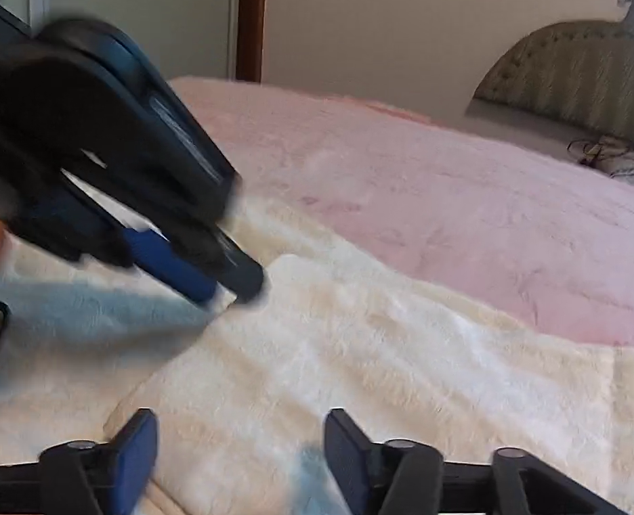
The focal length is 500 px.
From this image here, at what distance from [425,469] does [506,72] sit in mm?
1527

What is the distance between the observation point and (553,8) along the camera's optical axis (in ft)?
4.107

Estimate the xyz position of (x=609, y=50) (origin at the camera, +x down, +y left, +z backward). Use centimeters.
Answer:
(-60.9, -86.0, -120.3)

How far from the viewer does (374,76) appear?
1.578 m

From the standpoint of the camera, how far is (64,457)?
7.9cm

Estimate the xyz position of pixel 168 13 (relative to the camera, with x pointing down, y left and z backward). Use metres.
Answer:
(-0.715, 0.399, -1.297)

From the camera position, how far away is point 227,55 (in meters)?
1.608

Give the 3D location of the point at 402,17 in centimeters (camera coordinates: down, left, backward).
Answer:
(-75.5, -28.5, -146.1)

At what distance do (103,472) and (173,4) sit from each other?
1.493 metres

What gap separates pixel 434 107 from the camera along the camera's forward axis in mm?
1535

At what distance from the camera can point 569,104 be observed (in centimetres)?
132.0

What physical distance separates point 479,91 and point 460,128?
0.139 metres

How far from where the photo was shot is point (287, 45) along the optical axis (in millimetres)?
1647

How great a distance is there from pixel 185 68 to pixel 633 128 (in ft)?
4.431

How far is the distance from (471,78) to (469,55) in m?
0.074

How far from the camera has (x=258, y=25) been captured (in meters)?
1.608

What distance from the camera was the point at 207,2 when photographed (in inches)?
56.52
